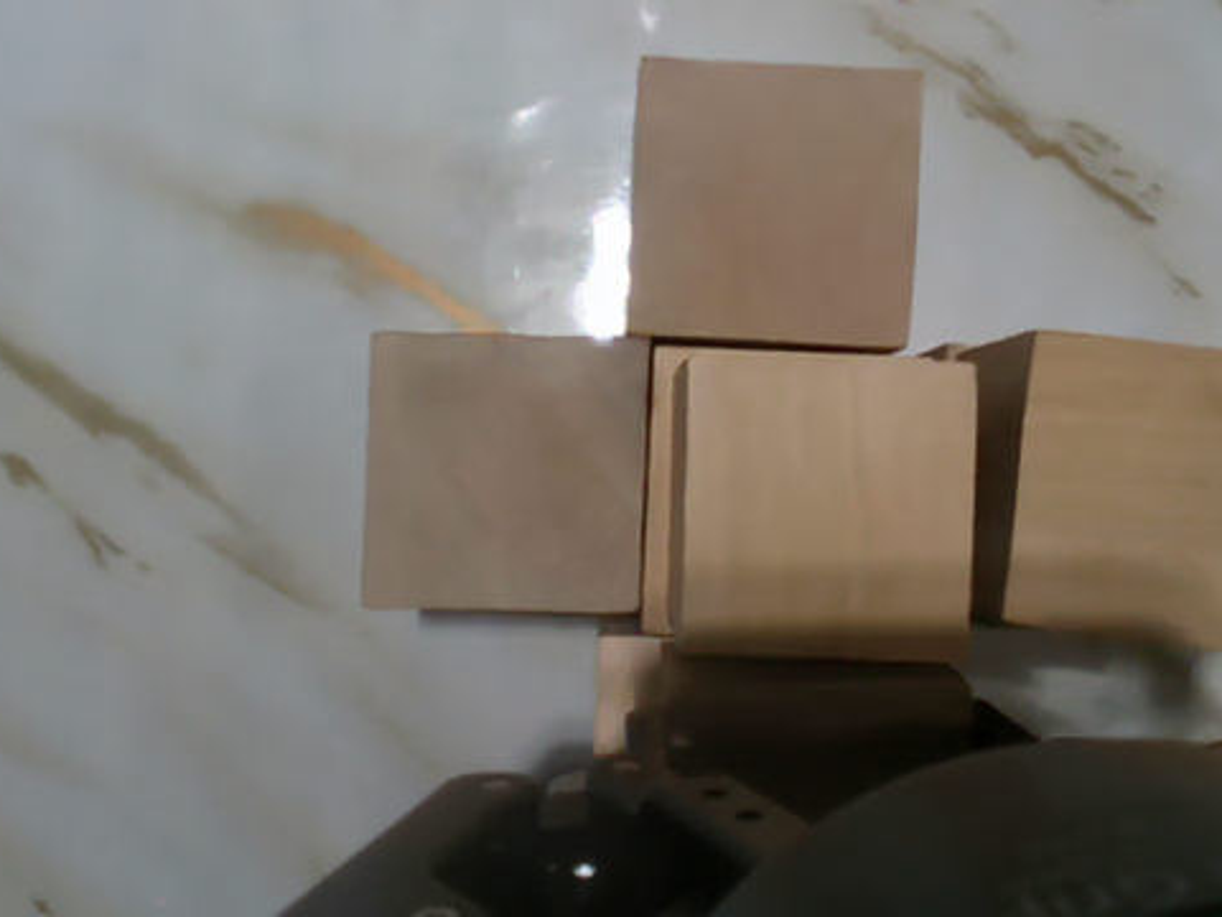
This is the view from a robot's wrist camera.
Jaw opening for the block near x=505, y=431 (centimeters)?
5.7
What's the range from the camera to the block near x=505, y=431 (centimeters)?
23.8
